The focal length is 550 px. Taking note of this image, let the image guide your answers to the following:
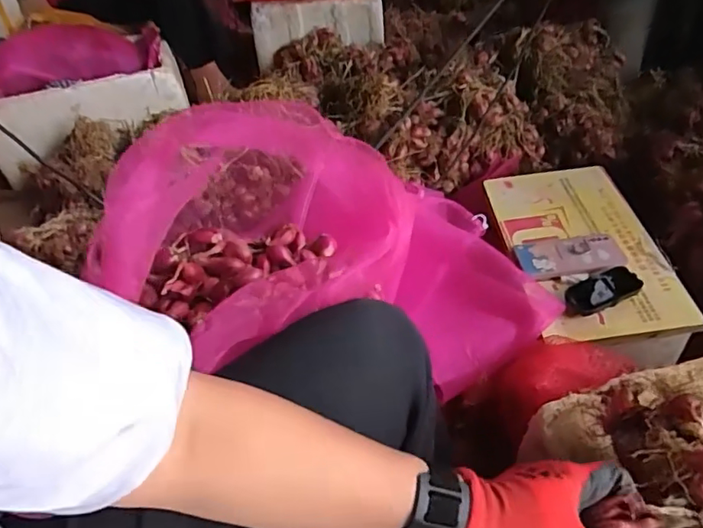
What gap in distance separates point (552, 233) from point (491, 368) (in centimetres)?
33.4

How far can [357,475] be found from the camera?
13.65 inches

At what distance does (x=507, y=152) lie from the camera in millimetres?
1174

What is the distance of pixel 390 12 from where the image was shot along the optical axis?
2.105 meters

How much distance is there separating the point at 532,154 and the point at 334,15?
806mm

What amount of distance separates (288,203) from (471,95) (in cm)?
47.1

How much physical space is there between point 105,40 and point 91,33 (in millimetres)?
36

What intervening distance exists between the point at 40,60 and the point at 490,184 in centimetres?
116.1

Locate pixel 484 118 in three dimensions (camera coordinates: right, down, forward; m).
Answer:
(0.272, -0.296, 1.105)

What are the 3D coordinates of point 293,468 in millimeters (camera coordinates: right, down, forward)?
(-35, 125, 335)

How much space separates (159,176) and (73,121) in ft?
3.337

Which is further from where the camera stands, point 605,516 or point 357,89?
point 357,89

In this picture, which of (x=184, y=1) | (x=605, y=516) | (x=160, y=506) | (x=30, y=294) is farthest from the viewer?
(x=184, y=1)

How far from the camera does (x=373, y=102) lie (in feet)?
3.922

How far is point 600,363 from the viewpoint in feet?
2.288

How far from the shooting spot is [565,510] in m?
0.375

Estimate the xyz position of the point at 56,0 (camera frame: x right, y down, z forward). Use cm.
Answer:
(-77.9, -69.8, 147.9)

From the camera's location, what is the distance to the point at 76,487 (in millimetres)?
258

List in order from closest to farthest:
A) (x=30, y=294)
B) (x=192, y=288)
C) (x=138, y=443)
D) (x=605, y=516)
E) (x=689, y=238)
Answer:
(x=30, y=294)
(x=138, y=443)
(x=605, y=516)
(x=192, y=288)
(x=689, y=238)

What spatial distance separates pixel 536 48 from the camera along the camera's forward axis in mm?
1293

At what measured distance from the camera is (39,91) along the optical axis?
1.342 metres

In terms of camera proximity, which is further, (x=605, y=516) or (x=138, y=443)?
(x=605, y=516)

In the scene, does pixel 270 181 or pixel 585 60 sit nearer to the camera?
pixel 270 181
